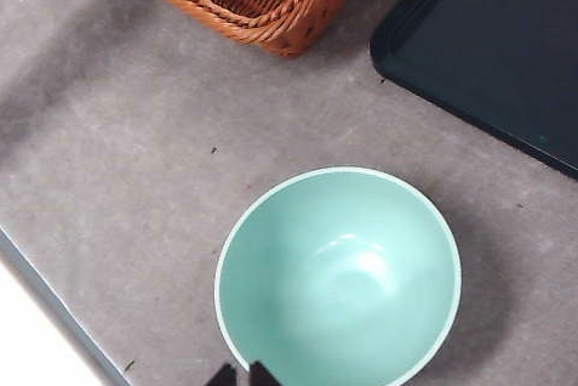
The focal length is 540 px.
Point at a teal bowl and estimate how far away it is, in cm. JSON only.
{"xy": [339, 281], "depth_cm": 31.7}
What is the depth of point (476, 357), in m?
0.280
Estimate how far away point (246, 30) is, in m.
0.329
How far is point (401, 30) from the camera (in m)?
0.356
